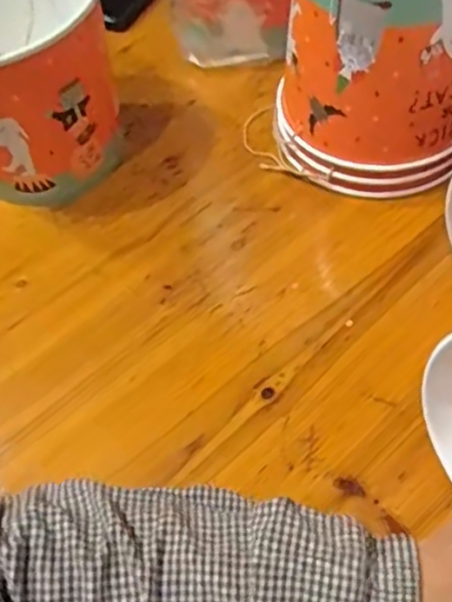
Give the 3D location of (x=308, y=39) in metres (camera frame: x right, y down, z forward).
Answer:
(0.059, -0.176, 0.472)

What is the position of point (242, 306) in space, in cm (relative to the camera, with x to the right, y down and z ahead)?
(1.3, 0.6, 47.5)

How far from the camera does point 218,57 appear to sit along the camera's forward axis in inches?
25.62

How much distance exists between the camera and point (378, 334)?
0.449 m

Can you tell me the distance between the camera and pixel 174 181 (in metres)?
0.554

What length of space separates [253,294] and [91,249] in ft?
0.440

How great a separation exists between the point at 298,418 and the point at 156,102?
0.351m

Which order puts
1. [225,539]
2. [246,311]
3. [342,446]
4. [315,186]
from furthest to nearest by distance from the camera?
[315,186], [246,311], [342,446], [225,539]

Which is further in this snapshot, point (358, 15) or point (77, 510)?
point (358, 15)

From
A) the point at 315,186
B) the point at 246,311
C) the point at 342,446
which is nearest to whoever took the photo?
the point at 342,446

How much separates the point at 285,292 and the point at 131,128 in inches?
9.09

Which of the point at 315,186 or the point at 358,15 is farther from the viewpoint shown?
the point at 315,186

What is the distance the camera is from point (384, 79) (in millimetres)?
455

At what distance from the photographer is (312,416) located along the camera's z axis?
1.357 ft

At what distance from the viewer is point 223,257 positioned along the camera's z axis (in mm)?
503

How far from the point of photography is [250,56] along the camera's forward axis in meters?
0.634

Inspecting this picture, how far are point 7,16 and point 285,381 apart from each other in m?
0.361

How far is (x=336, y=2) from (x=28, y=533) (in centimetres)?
36.5

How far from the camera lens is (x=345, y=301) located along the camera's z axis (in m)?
0.470

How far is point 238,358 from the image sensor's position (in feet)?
1.474

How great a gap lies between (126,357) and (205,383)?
0.201ft

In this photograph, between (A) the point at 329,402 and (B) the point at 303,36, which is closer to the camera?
(A) the point at 329,402

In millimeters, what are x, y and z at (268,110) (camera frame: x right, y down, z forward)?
(41, -165, 603)
